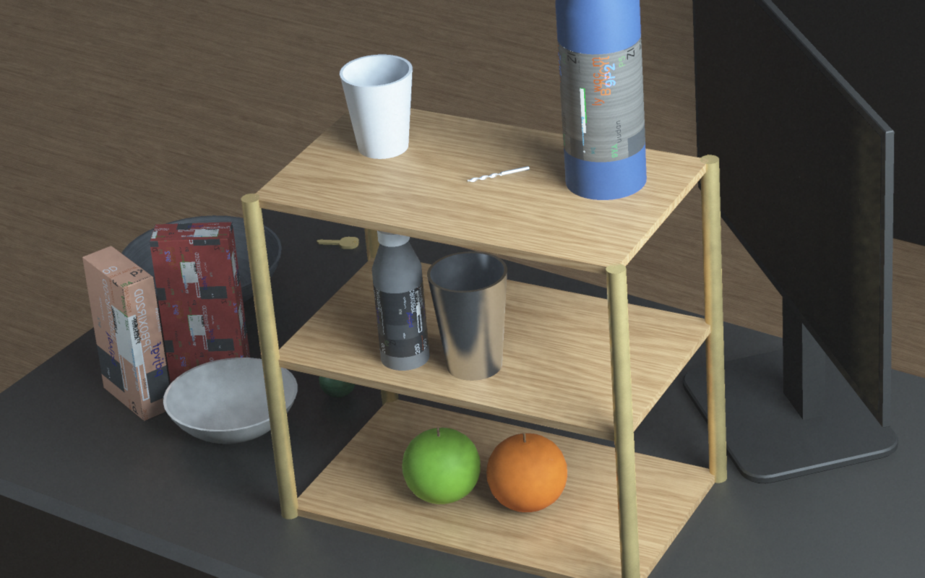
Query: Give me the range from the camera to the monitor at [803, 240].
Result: Along the camera's viewing axis, the monitor at [803, 240] is 2.67 metres out.
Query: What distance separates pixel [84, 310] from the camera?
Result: Pixel [84, 310] appears at a camera distance of 4.89 metres.
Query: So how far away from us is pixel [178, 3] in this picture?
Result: Pixel [178, 3] has a depth from the camera of 6.00 metres.
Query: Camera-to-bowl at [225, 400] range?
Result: The camera sees the bowl at [225, 400] at a depth of 2.94 metres.
